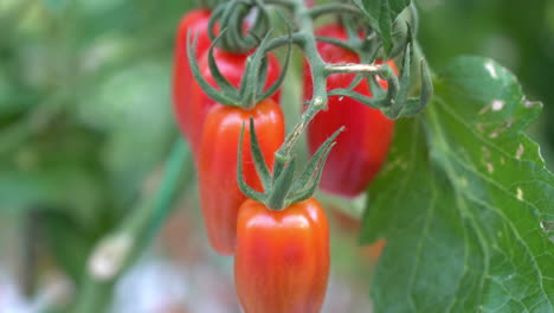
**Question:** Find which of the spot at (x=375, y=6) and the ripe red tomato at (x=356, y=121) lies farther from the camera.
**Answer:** The ripe red tomato at (x=356, y=121).

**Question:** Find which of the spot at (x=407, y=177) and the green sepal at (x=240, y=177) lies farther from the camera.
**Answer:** The spot at (x=407, y=177).

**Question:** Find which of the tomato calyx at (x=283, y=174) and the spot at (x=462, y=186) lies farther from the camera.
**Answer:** The spot at (x=462, y=186).

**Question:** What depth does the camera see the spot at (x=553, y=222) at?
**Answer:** 315 millimeters.

